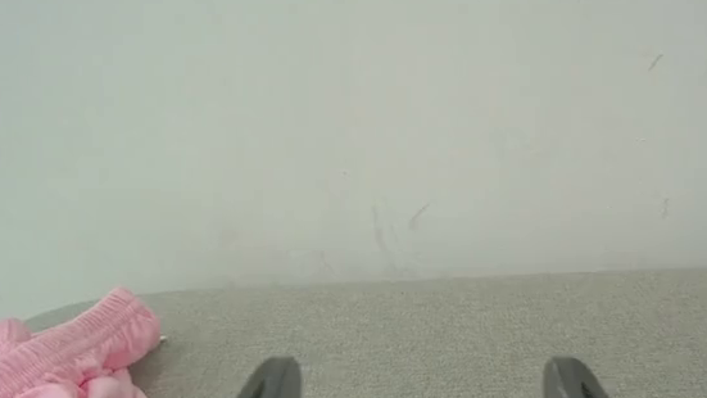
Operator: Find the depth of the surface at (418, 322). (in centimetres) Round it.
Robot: 40 centimetres.
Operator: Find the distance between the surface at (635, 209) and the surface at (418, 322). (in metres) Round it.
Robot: 0.27 metres.
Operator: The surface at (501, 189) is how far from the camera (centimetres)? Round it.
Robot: 57 centimetres.
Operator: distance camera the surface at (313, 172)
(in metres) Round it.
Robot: 0.58 metres.
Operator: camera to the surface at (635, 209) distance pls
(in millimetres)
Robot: 557 millimetres.
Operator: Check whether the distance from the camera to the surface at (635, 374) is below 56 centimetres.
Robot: Yes.
